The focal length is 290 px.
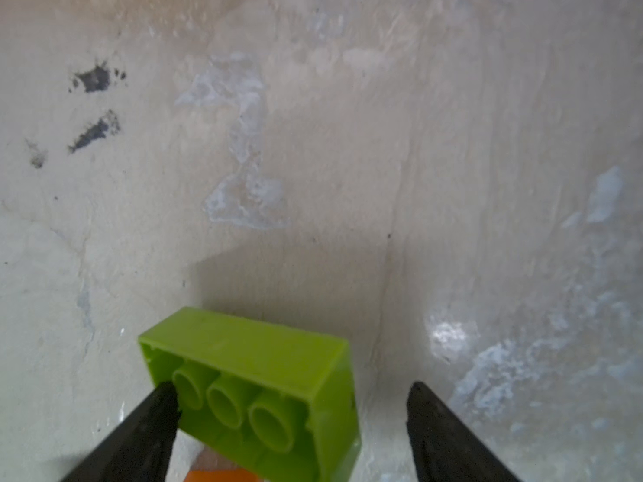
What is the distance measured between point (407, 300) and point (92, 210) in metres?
0.122

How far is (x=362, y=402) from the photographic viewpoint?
0.359ft

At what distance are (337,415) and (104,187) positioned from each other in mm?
111

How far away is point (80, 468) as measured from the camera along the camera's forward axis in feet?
0.191

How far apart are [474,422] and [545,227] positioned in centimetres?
6.6

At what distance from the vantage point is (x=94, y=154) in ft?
0.341

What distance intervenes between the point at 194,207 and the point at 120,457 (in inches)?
2.81

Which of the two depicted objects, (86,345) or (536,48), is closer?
(536,48)

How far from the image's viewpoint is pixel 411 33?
0.309ft

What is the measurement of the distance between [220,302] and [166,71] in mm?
81

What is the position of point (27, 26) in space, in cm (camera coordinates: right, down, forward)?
(-11.1, -7.6, 9.9)

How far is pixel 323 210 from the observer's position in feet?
0.335

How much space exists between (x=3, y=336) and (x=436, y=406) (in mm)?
174

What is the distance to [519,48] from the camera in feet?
0.307

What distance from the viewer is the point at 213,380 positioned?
85 millimetres

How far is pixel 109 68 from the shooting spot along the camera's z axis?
0.327 feet

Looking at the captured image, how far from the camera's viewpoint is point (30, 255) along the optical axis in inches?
4.33

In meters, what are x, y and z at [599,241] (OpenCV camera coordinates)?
(0.085, 0.000, 0.099)

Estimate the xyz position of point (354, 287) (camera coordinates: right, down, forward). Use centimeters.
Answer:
(1.1, 1.5, 10.5)
